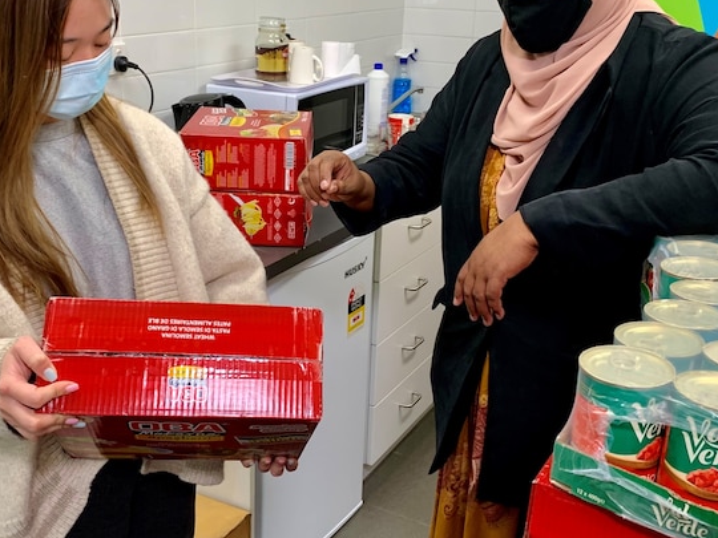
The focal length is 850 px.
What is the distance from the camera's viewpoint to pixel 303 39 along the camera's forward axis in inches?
114

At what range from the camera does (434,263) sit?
2864mm

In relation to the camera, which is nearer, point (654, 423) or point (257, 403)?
point (654, 423)

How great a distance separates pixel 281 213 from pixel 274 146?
154 mm

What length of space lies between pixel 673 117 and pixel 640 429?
63cm

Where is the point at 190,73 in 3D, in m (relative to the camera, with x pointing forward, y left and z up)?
(2.41, 0.47, 0.55)

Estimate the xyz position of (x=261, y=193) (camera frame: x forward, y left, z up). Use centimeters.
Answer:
(192, 22, 17)

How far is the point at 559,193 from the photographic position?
3.82ft

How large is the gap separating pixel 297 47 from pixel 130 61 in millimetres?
513

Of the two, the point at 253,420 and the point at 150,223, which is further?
the point at 150,223

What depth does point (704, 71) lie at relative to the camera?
121cm

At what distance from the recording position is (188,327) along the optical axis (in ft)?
3.46

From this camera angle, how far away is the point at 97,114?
1227 millimetres

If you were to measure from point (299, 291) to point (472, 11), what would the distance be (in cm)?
180

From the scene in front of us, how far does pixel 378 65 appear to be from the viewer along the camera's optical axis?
10.1ft

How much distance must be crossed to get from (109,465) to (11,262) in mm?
325

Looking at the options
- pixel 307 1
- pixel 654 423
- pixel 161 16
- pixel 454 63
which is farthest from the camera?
pixel 454 63

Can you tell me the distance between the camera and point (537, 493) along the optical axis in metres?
0.82

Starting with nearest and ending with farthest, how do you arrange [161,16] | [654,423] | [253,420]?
1. [654,423]
2. [253,420]
3. [161,16]

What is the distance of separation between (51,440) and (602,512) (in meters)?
0.74

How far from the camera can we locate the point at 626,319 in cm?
135

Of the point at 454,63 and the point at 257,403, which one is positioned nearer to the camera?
the point at 257,403

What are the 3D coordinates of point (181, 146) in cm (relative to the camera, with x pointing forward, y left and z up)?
(133, 28, 19)
